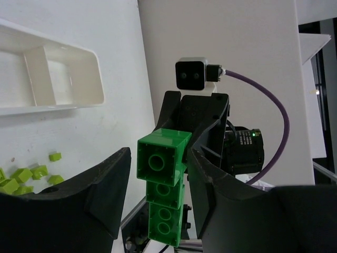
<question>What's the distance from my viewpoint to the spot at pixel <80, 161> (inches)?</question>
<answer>Approximately 15.1 inches</answer>
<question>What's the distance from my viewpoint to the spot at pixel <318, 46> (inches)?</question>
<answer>Approximately 51.9 inches</answer>
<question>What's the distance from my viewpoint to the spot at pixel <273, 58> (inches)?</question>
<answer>Approximately 28.4 inches</answer>
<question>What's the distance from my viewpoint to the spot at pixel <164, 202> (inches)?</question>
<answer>Approximately 7.3 inches</answer>
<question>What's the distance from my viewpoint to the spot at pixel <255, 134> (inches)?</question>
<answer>Approximately 11.9 inches</answer>
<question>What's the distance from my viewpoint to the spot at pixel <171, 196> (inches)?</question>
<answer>Approximately 7.2 inches</answer>
